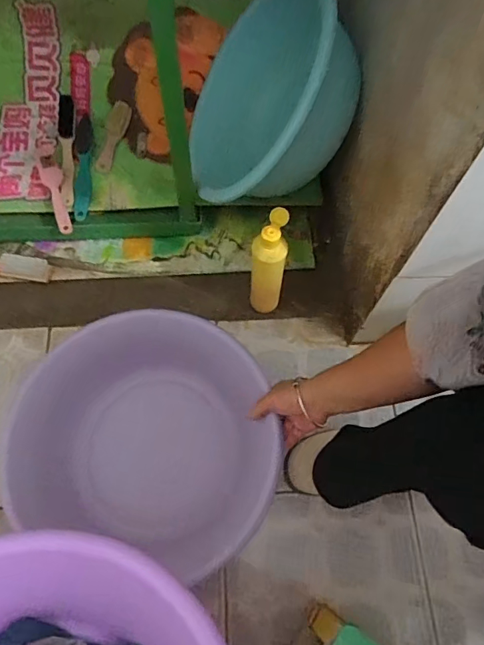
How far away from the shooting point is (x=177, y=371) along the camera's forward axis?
0.738m

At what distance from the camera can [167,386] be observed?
0.748 metres

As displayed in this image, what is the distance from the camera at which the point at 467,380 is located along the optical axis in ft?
1.282

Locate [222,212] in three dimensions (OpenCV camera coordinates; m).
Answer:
(-0.037, -0.208, 0.884)

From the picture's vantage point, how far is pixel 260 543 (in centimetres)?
71.9

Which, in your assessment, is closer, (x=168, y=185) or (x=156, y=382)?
(x=156, y=382)

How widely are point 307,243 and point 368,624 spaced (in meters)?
0.621

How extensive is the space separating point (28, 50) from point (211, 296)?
628 millimetres

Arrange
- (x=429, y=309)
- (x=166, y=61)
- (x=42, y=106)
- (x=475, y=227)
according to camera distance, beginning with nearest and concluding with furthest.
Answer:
1. (x=429, y=309)
2. (x=475, y=227)
3. (x=166, y=61)
4. (x=42, y=106)

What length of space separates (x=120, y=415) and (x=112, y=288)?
0.243 m

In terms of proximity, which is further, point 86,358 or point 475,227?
point 86,358

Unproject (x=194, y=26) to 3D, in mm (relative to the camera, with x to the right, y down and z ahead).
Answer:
(-94, -587, 916)

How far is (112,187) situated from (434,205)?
608 mm

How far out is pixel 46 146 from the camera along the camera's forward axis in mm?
915

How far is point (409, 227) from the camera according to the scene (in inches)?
22.17

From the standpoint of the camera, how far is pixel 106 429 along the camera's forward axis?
2.367 ft

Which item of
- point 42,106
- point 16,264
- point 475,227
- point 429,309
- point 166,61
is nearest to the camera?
point 429,309

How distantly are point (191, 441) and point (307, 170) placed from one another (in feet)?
1.580

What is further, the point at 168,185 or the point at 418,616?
the point at 168,185

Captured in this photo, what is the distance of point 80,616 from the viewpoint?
19.65 inches

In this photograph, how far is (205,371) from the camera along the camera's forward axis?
73.3cm

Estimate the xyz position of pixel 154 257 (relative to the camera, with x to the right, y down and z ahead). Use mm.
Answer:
(-164, -123, 882)

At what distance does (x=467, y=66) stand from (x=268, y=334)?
517 millimetres
